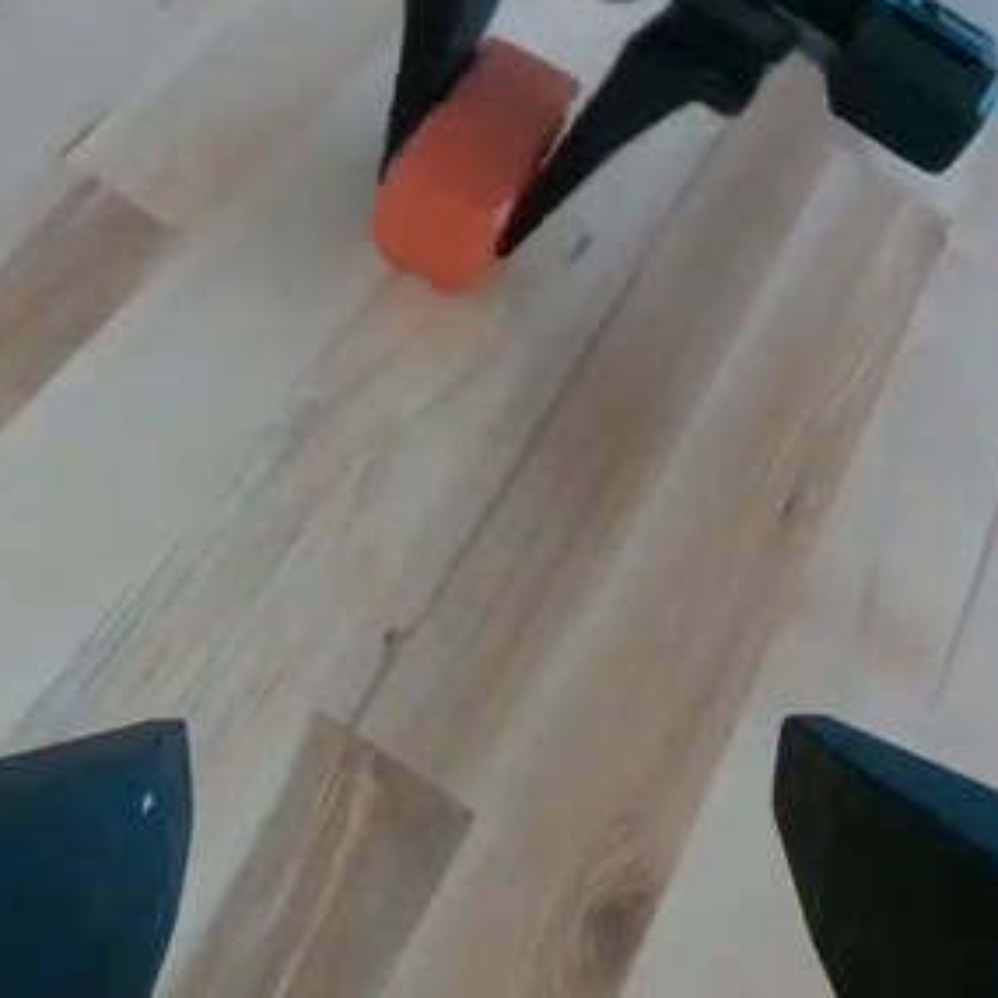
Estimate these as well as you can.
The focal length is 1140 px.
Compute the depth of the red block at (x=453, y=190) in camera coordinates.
Looks like 0.279 m.
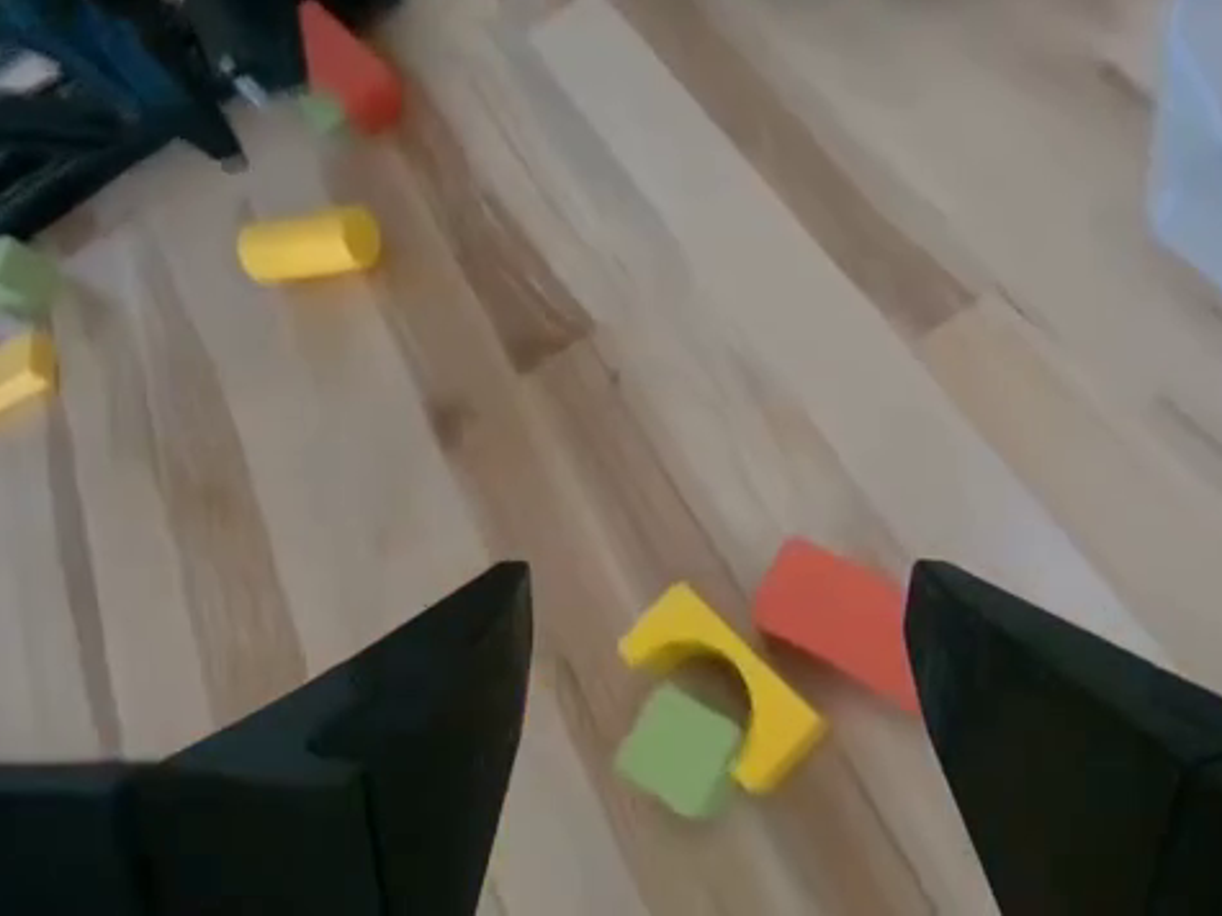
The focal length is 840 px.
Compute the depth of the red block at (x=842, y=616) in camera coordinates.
Looks like 0.250 m.
